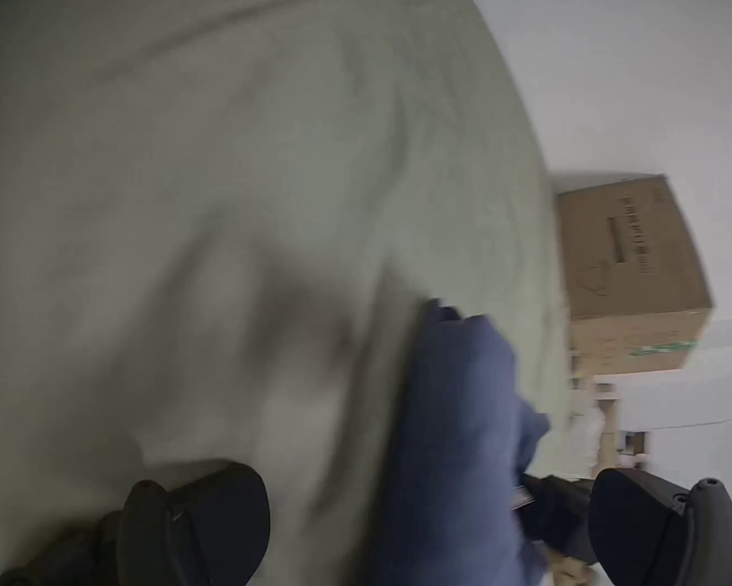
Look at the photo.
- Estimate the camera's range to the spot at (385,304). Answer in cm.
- 14.3 cm
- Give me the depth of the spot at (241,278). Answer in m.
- 0.091 m
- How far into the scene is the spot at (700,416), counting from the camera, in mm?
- 1604 mm
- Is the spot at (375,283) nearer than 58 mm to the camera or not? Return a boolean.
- false
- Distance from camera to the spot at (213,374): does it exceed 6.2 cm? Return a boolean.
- true
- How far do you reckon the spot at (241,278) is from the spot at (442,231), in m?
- 0.139 m
